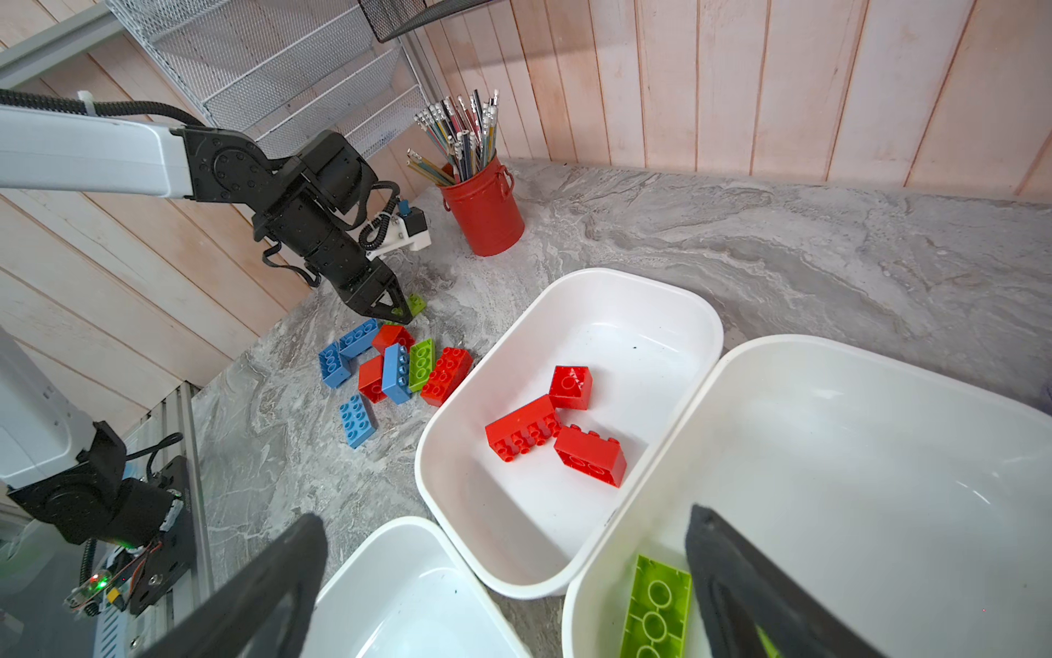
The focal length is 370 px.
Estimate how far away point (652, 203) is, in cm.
48.6
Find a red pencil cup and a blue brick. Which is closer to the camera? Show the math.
Red pencil cup: at (480, 202), depth: about 50.0 cm
Blue brick: at (396, 357), depth: about 44.5 cm
Comparison: 44.5 < 50.0
Answer: blue brick
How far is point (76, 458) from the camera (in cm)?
36.4
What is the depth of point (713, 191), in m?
0.454
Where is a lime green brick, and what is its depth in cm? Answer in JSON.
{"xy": [659, 606], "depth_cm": 21.7}
